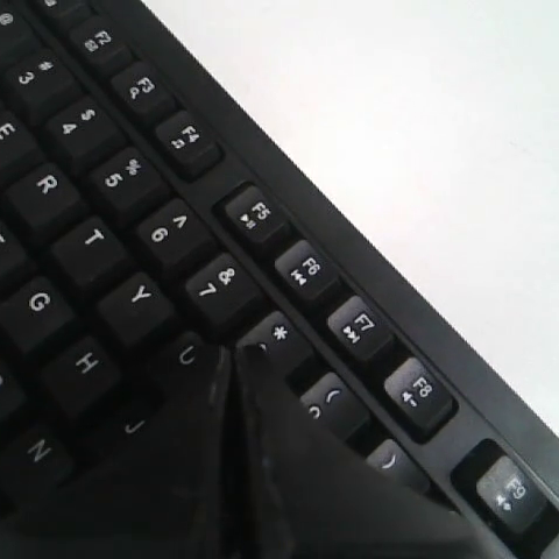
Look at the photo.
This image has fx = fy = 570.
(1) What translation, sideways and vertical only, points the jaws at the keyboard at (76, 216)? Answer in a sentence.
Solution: Shift 1.5 inches left and 1.3 inches up.
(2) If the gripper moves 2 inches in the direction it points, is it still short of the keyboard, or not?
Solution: no
